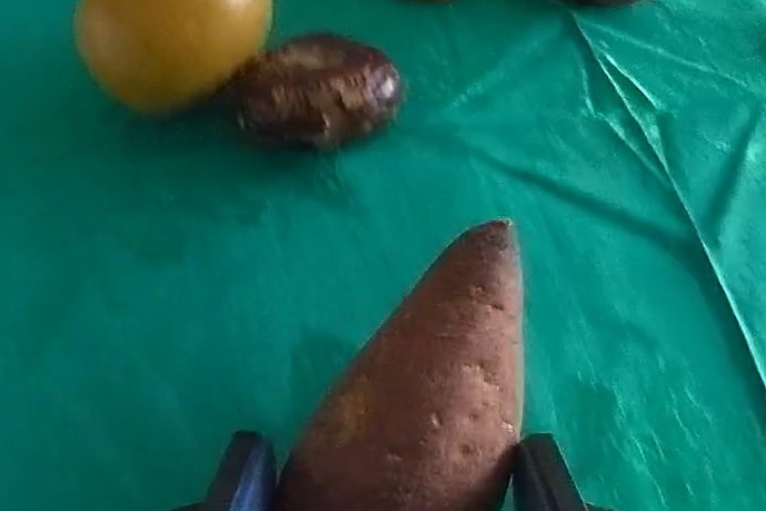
(1) Report x, y, z in centimeters for the dark mushroom, relative to the camera, with axes x right, y up, z backward.
Solution: (-1.7, 4.5, -16.1)
(2) Suppose the camera sits at the origin with axes x right, y up, z backward. Where, in centimeters, is the long brown sweet potato?
Solution: (0.2, -2.5, -11.1)
